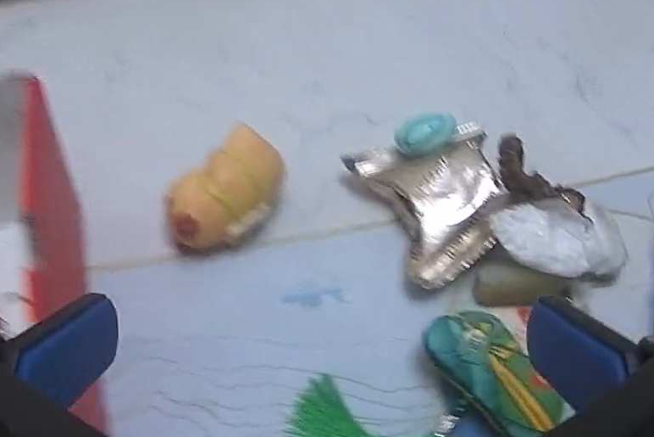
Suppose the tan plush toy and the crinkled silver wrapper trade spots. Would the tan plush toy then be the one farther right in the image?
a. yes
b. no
a. yes
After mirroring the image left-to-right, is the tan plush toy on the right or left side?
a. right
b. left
a. right
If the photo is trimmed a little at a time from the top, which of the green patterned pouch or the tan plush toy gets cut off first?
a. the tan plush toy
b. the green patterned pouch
a. the tan plush toy
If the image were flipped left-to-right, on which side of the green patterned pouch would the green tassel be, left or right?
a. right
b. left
a. right
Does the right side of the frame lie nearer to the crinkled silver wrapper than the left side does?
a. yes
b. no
a. yes
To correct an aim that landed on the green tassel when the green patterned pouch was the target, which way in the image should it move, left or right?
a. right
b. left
a. right
